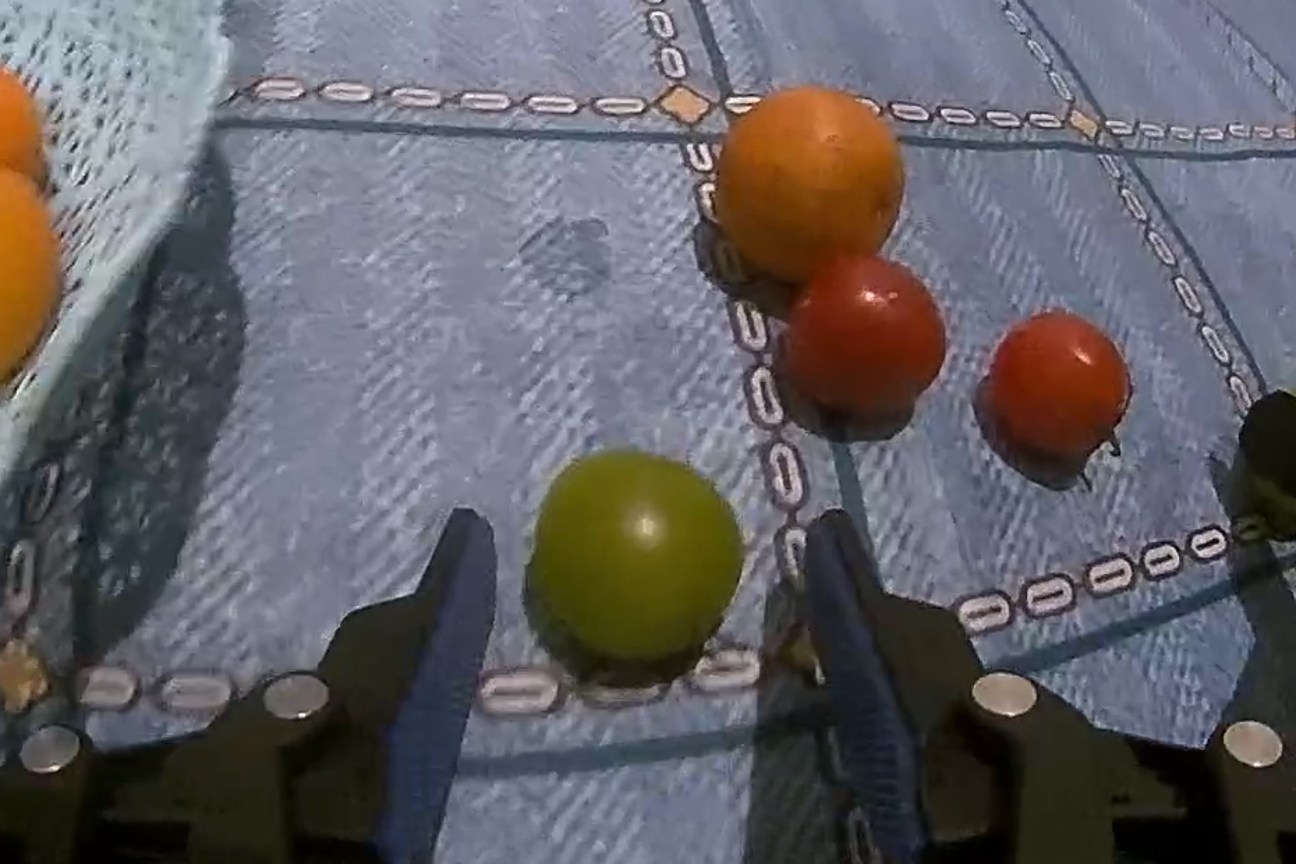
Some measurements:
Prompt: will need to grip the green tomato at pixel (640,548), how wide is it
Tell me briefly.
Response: About 1.1 inches.

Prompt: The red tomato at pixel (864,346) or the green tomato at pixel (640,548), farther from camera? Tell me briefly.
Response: Farther: the red tomato

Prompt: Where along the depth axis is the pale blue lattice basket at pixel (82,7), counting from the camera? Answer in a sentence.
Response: I'd say 6.0 inches.

